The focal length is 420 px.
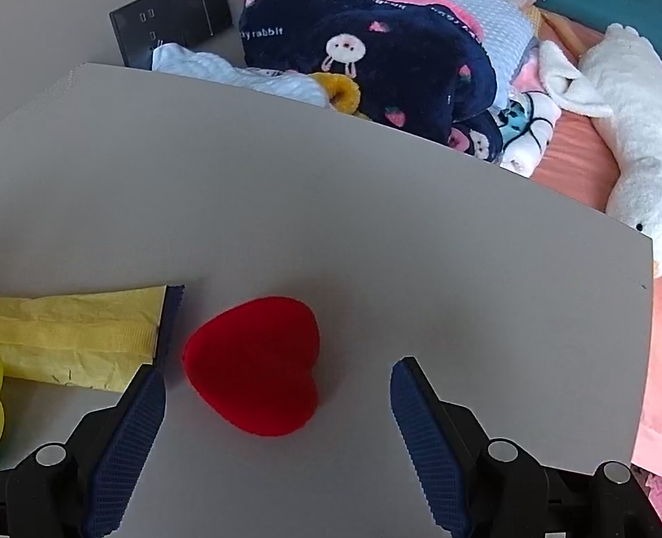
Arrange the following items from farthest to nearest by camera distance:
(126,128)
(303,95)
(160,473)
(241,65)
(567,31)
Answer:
1. (567,31)
2. (241,65)
3. (303,95)
4. (126,128)
5. (160,473)

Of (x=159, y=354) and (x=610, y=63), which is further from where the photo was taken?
(x=610, y=63)

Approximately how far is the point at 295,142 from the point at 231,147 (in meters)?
0.04

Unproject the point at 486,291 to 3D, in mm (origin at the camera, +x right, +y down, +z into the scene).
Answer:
(66, 10, 170)

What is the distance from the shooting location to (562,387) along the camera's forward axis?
144 millimetres

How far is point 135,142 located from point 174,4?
277 mm

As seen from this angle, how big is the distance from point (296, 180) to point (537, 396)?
151 millimetres

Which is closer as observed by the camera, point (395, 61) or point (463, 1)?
point (395, 61)

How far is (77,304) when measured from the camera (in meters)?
0.15

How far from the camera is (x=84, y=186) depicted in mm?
215

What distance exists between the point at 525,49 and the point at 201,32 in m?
0.62

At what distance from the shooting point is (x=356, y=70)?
15.08 inches

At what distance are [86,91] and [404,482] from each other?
36.2 centimetres

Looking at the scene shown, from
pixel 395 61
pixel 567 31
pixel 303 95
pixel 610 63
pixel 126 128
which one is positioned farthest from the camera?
pixel 567 31

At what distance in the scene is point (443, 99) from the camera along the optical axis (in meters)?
0.37

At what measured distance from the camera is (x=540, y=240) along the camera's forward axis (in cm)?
18.8

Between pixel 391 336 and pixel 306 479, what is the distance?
0.06m

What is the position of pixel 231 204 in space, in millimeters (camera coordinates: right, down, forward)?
(-48, -32, 201)

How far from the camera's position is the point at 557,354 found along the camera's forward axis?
0.500 ft

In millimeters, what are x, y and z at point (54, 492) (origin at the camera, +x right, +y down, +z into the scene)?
(-49, 42, 56)

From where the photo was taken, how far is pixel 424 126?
0.38 meters

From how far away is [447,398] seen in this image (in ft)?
0.47

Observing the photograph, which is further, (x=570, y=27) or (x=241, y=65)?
(x=570, y=27)
